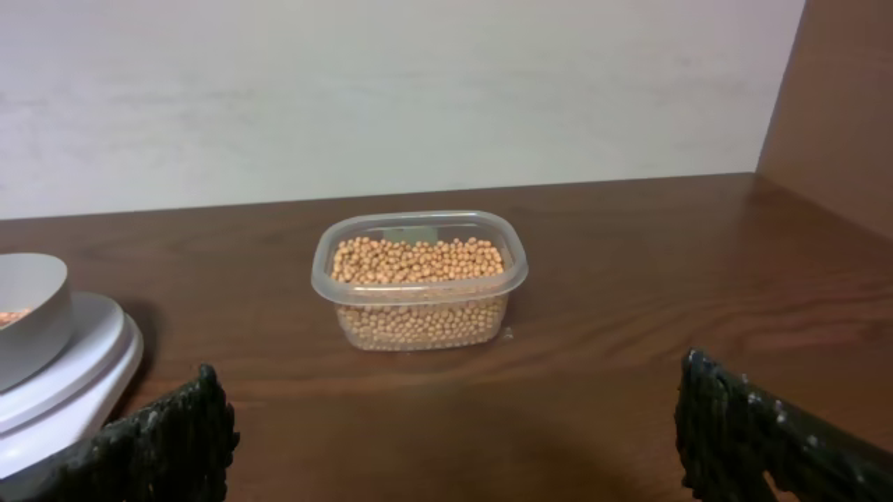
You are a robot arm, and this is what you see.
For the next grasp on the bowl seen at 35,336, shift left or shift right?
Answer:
left
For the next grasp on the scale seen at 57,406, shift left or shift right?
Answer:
left
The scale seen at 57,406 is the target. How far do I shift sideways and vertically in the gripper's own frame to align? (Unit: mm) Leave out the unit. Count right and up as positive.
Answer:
[-244, -137]
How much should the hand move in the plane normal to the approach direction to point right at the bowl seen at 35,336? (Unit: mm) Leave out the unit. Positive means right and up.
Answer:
[-254, -95]
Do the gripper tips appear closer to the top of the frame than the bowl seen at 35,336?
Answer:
no
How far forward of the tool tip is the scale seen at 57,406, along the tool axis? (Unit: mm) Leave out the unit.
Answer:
143
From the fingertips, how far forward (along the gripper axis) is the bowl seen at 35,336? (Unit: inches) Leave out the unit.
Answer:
6.2
